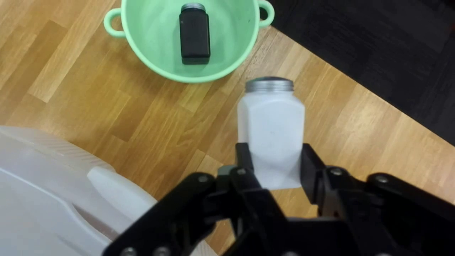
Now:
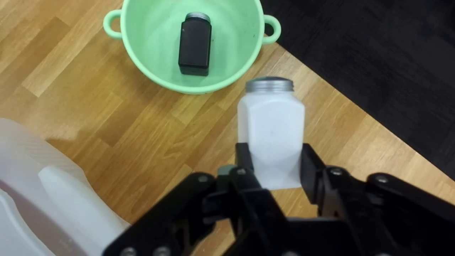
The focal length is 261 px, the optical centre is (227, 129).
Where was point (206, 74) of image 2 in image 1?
[207, 62]
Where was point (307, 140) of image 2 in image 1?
[306, 113]
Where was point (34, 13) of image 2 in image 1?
[27, 18]
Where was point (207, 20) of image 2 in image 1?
[203, 10]
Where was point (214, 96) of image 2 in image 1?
[216, 82]
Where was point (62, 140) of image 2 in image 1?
[78, 141]
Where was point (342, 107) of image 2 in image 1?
[334, 79]
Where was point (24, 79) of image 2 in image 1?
[30, 87]
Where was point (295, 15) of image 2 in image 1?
out of view
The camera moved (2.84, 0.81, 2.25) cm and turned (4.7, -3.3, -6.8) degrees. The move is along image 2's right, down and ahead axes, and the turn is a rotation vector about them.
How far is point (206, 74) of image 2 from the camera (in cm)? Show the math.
Same point in image 1: (207, 62)
Lens distortion: small
With the camera's turn undone = (207, 62) rotated by (-4.7, 3.3, 6.8) degrees = (229, 83)
Shift in x = 229 - 206 = 23 px
Pixels from centre = 229 - 227 = 2 px
Depth = (focal length · move right - pixels from centre · move ahead) / shift = (261 · 2.84 - 2 · 2.25) / 23 = (741.24 - 4.5) / 23 = 736.74 / 23 = 32.0 cm
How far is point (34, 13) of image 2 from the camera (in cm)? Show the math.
Same point in image 1: (27, 18)
Lens distortion: small
With the camera's turn undone = (27, 18) rotated by (-4.7, 3.3, 6.8) degrees = (68, 26)
Shift in x = 68 - 34 = 34 px
Pixels from centre = 68 - 227 = -159 px
Depth = (focal length · move right - pixels from centre · move ahead) / shift = (261 · 2.84 - (-159) · 2.25) / 34 = (741.24 - (-357.75)) / 34 = 1098.99 / 34 = 32.3 cm
